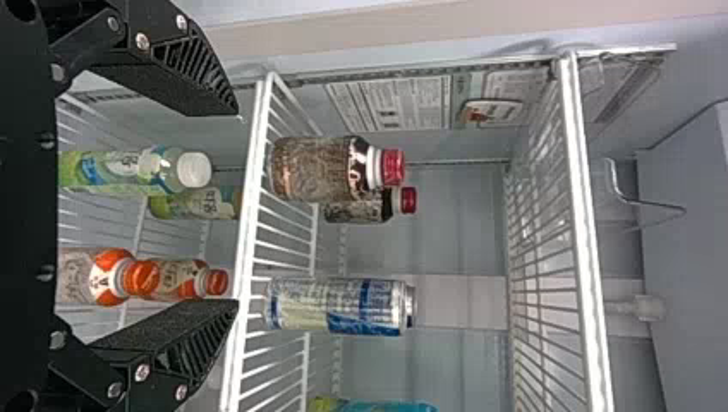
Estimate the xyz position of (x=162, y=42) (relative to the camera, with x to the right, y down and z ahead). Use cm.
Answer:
(-6.8, -5.3, 12.1)

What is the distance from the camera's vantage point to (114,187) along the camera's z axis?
17.17 inches

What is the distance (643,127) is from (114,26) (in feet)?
1.91

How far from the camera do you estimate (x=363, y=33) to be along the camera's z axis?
1.111ft

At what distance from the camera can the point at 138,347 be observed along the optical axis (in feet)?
0.39

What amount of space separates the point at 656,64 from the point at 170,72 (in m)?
0.42

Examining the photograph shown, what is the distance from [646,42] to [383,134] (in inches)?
12.44

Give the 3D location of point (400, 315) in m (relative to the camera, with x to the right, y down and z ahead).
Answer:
(0.028, 0.100, 0.337)

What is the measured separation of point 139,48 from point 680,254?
607 mm

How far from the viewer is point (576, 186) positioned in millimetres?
290

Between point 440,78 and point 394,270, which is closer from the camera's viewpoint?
point 440,78

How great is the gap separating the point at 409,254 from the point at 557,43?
40.6cm

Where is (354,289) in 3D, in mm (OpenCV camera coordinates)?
(-14, 79, 349)

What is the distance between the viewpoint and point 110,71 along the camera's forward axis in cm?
12.2

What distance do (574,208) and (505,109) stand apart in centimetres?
19.5

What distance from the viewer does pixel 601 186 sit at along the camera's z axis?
0.985 feet

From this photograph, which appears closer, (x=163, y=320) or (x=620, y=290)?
(x=163, y=320)

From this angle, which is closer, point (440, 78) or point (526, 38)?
point (526, 38)

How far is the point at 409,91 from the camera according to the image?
16.82 inches

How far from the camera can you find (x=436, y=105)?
1.498 ft

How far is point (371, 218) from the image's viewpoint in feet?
1.66

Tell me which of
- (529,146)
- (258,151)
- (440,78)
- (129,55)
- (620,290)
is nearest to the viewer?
(129,55)

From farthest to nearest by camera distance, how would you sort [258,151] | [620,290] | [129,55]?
[620,290] → [258,151] → [129,55]
